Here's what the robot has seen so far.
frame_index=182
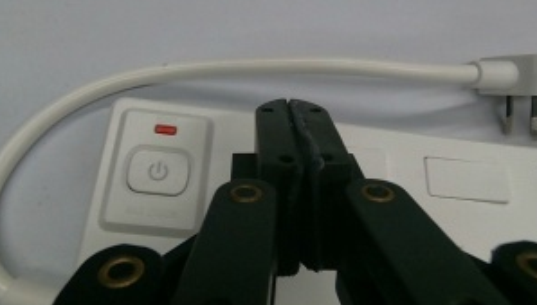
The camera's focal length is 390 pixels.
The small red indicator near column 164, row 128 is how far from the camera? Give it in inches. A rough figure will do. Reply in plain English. It's 5 inches away.
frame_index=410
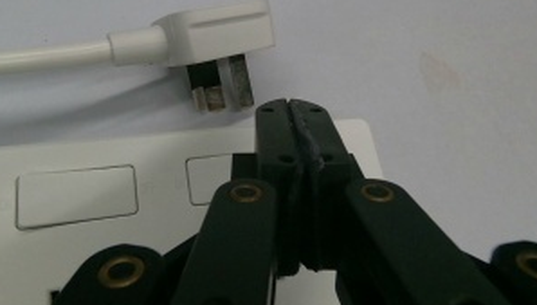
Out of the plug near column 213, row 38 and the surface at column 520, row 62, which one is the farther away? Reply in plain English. The farther one is the surface at column 520, row 62.
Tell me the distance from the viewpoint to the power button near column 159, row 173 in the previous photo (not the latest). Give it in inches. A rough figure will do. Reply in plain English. The depth is 5 inches.
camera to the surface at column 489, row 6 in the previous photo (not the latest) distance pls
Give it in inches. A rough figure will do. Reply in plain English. Somewhere near 8 inches.
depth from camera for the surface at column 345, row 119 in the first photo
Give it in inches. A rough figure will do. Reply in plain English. I'd say 7 inches.
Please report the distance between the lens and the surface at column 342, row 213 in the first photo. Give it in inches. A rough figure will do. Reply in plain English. The depth is 3 inches.
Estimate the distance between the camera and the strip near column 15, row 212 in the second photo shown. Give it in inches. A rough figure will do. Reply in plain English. I'd estimate 4 inches.
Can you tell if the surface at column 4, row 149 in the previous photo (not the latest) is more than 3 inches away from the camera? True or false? True
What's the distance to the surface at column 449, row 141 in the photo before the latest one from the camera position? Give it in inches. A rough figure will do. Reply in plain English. Somewhere near 5 inches.
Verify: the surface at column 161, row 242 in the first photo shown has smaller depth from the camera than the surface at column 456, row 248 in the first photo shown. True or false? False
